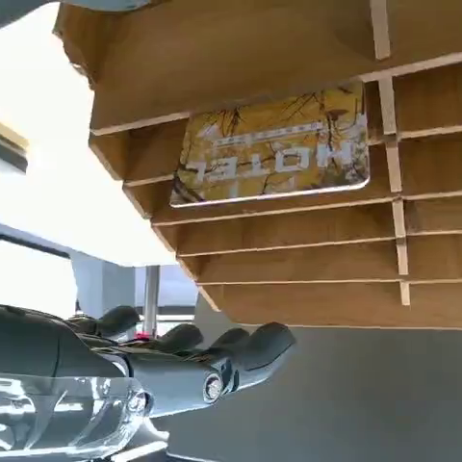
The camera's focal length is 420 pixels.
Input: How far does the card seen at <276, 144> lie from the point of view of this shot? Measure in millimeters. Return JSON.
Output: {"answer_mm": 113}
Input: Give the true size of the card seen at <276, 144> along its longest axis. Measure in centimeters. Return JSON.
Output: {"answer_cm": 5.2}
